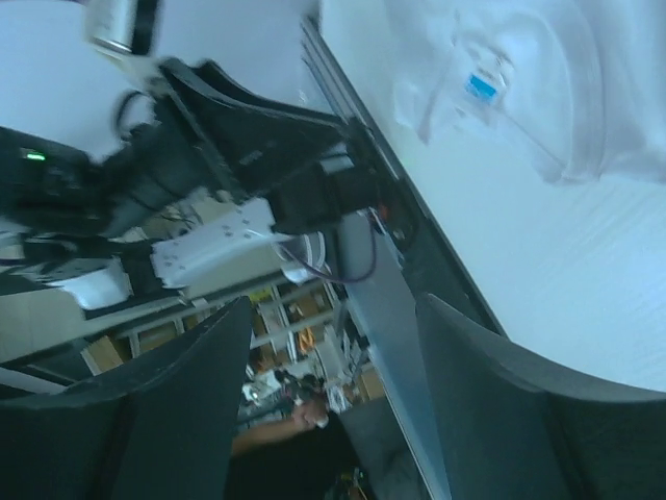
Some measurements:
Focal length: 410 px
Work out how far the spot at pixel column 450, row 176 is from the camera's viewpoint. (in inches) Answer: 15.1 inches
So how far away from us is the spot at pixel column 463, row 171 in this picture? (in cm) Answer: 35.9 centimeters
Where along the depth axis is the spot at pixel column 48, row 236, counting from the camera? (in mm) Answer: 296 millimeters
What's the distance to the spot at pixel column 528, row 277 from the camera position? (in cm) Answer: 31.9 centimeters
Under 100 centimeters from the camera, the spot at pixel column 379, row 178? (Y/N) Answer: Y
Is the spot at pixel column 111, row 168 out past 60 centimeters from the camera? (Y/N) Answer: N
